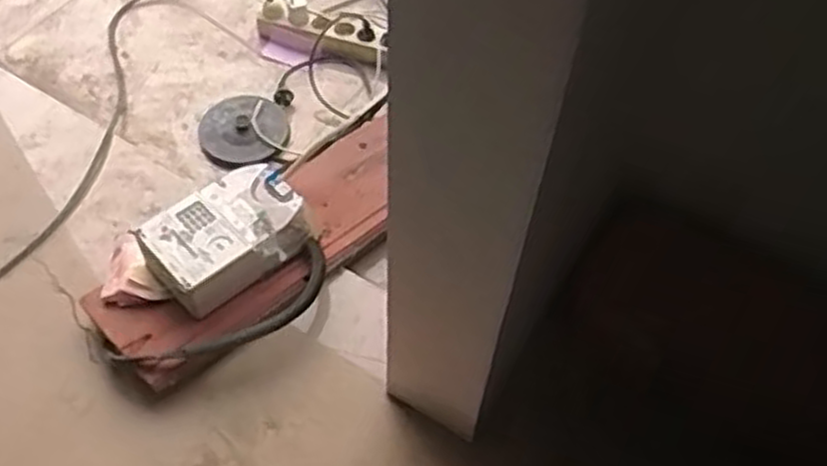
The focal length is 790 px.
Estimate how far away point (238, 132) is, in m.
1.308
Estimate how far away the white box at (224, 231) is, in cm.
109.2
